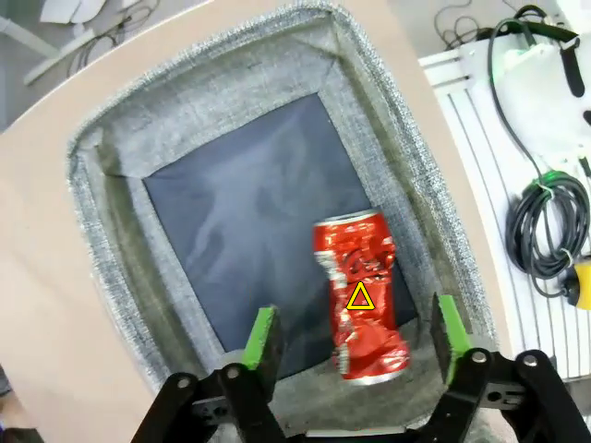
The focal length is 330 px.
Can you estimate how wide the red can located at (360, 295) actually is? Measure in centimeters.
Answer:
4.4 cm.
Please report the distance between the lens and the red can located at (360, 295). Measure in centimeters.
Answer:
21.9 cm.
